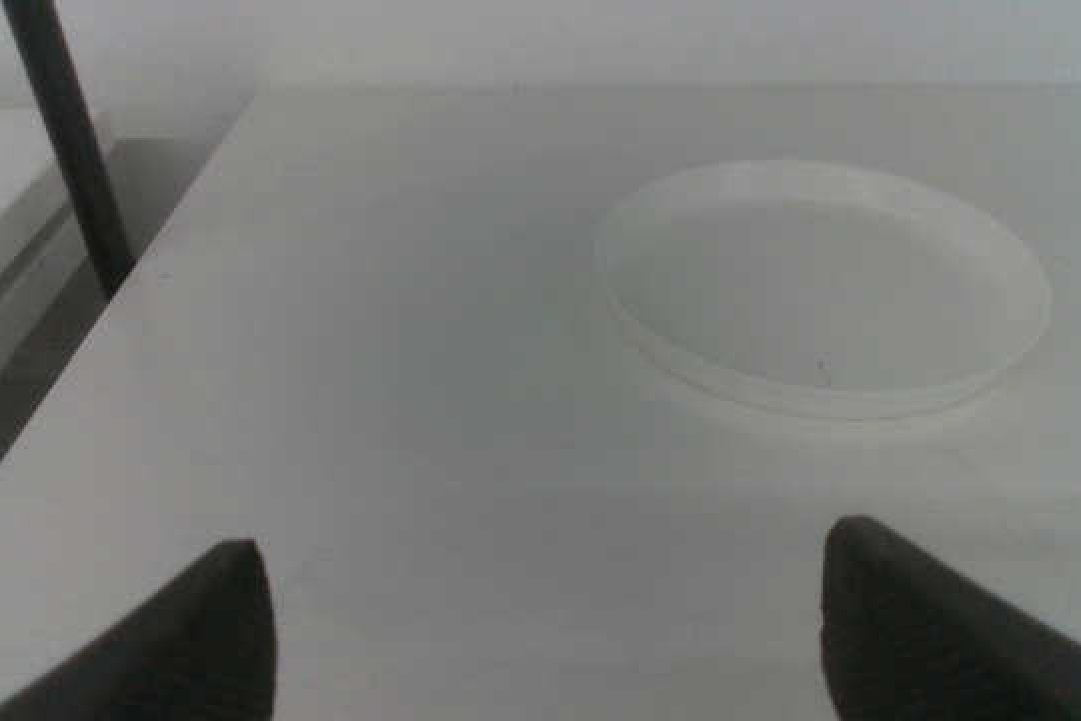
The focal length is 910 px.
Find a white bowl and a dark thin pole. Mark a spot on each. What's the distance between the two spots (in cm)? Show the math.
White bowl: pixel (817, 287), depth ≈ 39.8 cm
Dark thin pole: pixel (89, 167), depth ≈ 39.6 cm
Offset in the image plane ≈ 32.2 cm
Depth offset = 39.8 - 39.6 = 0.2 cm
Distance = sqrt(offset in the image plane^2 + depth offset^2) = sqrt(32.2^2 + 0.2^2) = 32.2 cm
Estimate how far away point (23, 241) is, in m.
0.45
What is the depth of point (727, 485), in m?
0.31
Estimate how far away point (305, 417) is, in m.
0.34
